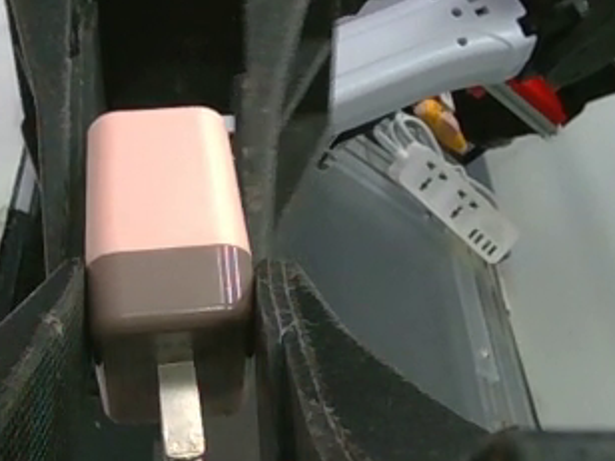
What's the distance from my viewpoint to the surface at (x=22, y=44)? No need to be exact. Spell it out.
Seven inches.

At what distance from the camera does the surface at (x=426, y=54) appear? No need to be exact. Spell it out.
Twenty inches.

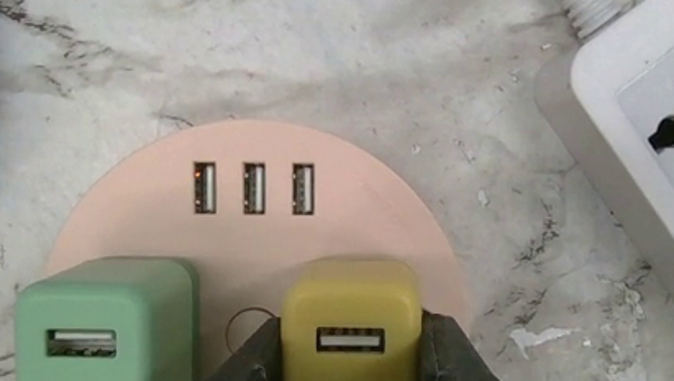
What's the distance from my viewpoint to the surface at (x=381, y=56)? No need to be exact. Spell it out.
Eight inches.

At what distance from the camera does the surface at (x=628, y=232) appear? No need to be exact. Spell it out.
Eight inches.

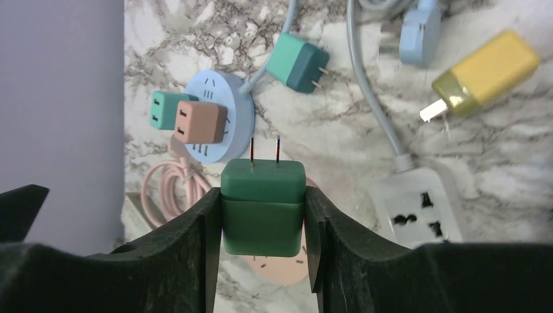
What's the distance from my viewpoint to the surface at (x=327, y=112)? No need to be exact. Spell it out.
Ten inches.

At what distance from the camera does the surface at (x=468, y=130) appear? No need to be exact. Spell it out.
Eight inches.

